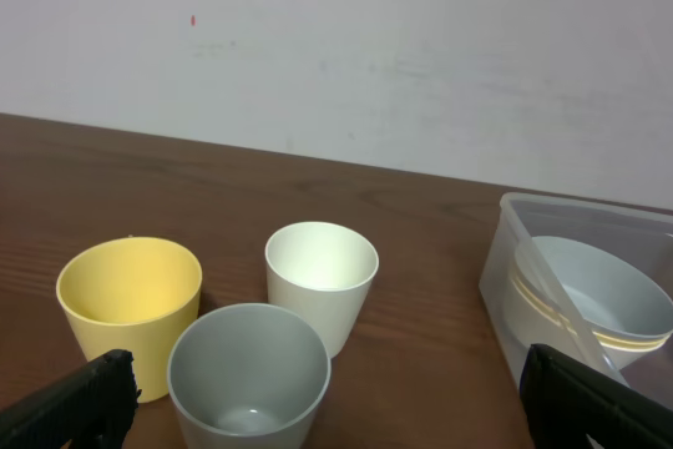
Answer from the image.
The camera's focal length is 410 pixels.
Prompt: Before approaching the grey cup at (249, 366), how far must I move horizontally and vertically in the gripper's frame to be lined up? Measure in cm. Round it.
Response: The sideways and vertical offset from the gripper's axis to the grey cup at (249, 366) is 4 cm to the left and 11 cm down.

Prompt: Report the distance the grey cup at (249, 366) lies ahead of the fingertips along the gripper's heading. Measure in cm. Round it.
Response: Roughly 11 cm ahead of the tips.

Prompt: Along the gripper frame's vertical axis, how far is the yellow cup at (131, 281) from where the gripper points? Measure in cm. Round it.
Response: Move 8 cm down.

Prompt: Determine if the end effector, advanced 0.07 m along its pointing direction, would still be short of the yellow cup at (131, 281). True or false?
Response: true

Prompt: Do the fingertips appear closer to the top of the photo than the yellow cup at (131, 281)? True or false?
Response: False.

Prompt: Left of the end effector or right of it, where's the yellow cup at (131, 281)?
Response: Left, judging by the image.

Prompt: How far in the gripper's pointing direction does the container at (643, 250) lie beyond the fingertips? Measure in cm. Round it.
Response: Around 25 cm forward.

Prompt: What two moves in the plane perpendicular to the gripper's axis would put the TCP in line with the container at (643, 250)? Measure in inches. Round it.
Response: It's 12 in to the right and 4 in down in the gripper's frame.

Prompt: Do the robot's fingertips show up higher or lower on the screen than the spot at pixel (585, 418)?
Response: In the picture, the robot's fingertips appear higher than the spot at pixel (585, 418).

